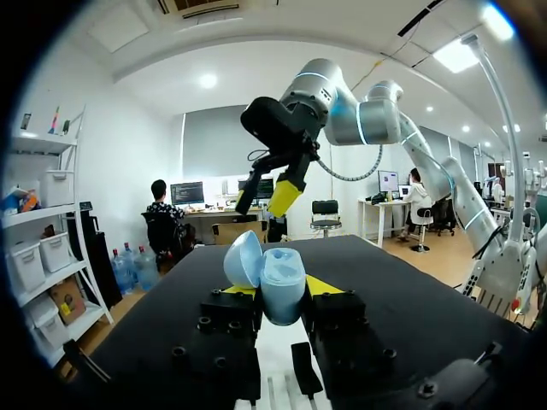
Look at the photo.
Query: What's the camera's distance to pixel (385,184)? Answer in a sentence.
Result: From the viewpoint of this photo, pixel (385,184) is 2.55 m away.
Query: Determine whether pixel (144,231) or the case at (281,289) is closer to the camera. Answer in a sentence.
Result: Pixel (144,231) and the case at (281,289) differ in depth, and the closer of them is the case at (281,289).
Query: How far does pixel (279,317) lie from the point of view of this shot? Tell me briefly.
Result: Pixel (279,317) has a depth from the camera of 0.09 m.
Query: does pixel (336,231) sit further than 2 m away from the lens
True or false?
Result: true
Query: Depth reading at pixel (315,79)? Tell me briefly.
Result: The camera sees pixel (315,79) at a depth of 0.26 m.
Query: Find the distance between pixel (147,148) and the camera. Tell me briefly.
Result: The z-distance from the camera to pixel (147,148) is 2.06 m.
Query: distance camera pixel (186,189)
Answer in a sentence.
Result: The estimated depth of pixel (186,189) from the camera is 2.53 m.
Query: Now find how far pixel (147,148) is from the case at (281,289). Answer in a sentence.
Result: The case at (281,289) and pixel (147,148) sit about 3.01 m from each other.
